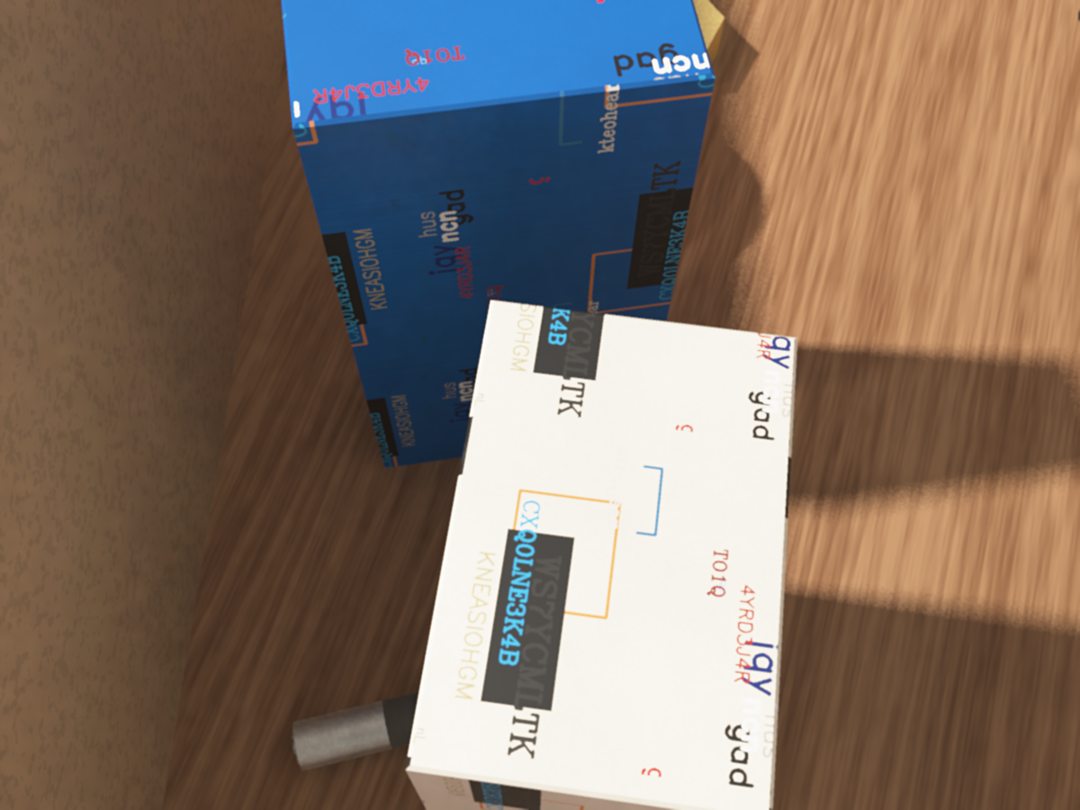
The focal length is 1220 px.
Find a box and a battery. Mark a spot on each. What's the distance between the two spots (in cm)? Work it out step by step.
Box: at (490, 176), depth ≈ 27.4 cm
Battery: at (355, 732), depth ≈ 35.6 cm
Offset across the image ≈ 15.2 cm
Depth offset = 35.6 - 27.4 = 8.2 cm
Distance = sqrt(offset across the image^2 + depth offset^2) = sqrt(15.2^2 + 8.2^2) = 17.3 cm
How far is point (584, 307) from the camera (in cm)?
33.3
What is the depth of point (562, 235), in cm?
30.0
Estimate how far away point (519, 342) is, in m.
0.246
